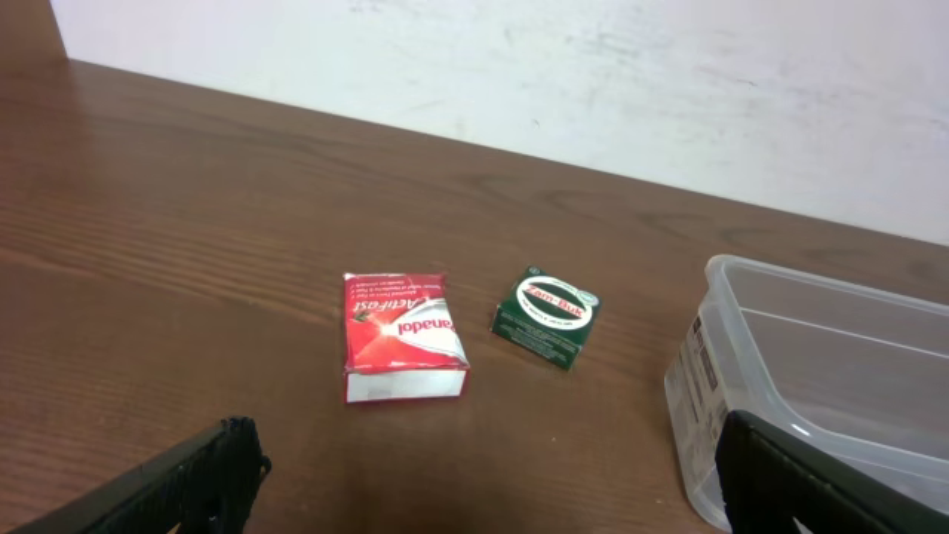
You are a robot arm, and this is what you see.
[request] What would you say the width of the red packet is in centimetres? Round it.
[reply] 6 cm.
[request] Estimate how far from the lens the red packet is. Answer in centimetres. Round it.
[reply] 27 cm.
